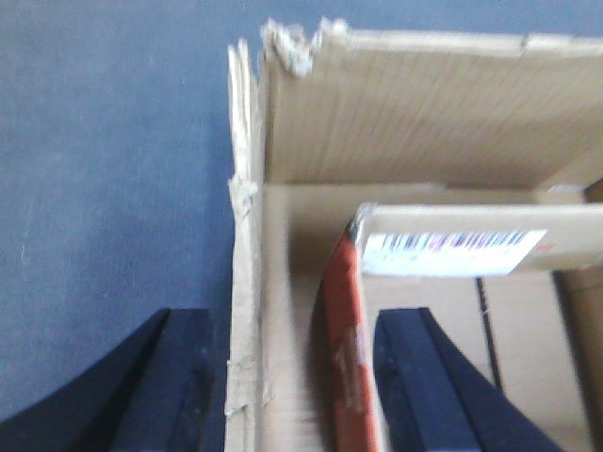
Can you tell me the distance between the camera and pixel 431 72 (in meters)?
0.277

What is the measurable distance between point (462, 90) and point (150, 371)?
0.269 m

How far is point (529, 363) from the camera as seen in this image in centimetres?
35.4

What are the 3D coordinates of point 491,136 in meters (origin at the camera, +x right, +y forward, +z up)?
(0.148, 0.344, 0.051)

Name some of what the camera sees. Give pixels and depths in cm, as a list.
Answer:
- small carton (453, 252): 28.5 cm

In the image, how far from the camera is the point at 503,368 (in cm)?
35.2

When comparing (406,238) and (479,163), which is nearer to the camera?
(406,238)

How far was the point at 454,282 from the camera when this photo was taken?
377mm

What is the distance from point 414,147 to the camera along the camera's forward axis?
1.172ft

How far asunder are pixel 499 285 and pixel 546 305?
38 mm

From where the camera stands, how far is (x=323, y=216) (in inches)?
15.81

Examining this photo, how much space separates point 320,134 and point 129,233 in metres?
0.186

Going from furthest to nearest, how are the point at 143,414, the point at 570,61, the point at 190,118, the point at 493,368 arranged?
the point at 190,118
the point at 493,368
the point at 570,61
the point at 143,414

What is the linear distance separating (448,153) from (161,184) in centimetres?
24.5

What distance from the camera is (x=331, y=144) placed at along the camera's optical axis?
0.351 metres

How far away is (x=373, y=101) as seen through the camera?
30.2cm

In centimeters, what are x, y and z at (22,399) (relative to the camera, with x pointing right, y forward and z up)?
(-19.8, 34.7, -14.4)

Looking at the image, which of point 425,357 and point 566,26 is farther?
point 566,26
